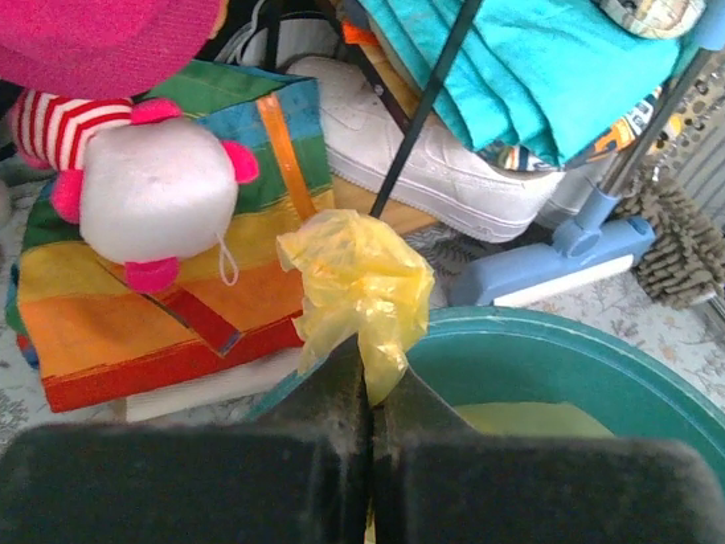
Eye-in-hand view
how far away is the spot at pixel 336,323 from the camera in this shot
The spot at pixel 336,323 sits about 0.118 m away.
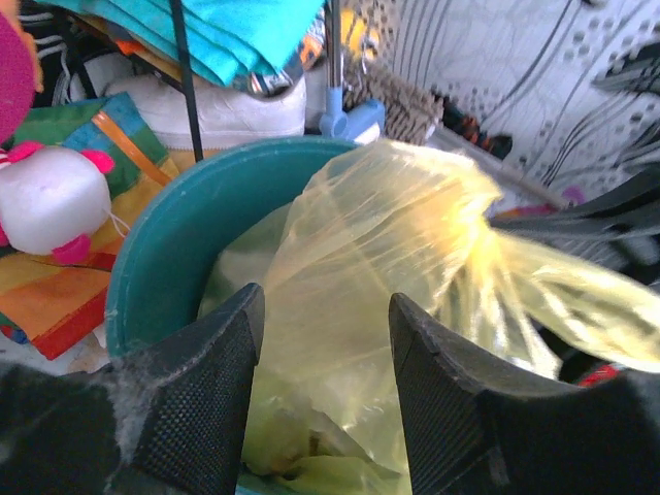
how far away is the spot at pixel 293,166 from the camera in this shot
The spot at pixel 293,166 sits about 0.314 m away.
